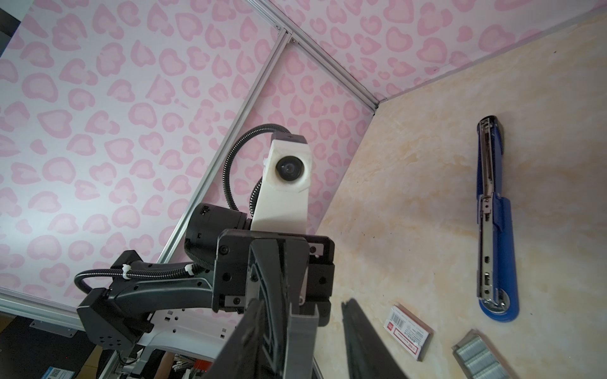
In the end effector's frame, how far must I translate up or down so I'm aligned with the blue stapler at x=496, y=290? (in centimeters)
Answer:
down 12.4
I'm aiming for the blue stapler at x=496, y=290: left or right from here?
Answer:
right
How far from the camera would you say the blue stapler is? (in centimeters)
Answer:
25.1
